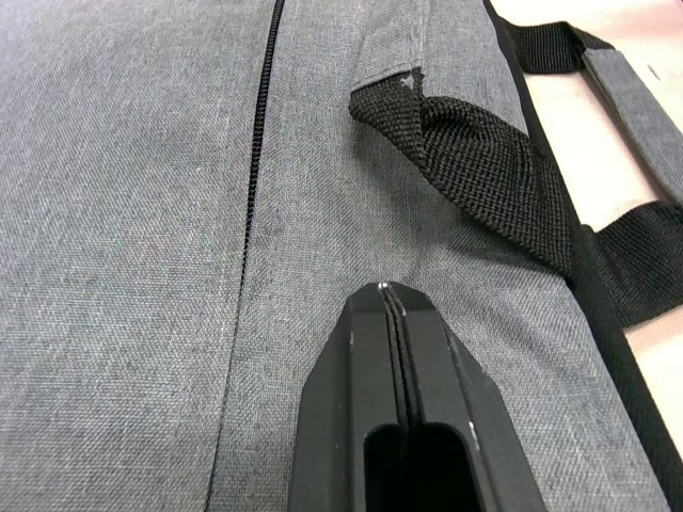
the spot at pixel (x=300, y=134) depth value:
0.119 m
estimated depth of the spot at pixel (x=186, y=475):
0.079 m
the spot at pixel (x=219, y=287) range from camera:
0.095 m
the spot at pixel (x=542, y=376) observed depth:
0.087 m
camera-nearest of the spot at pixel (x=69, y=429) and the spot at pixel (x=556, y=69):
the spot at pixel (x=69, y=429)
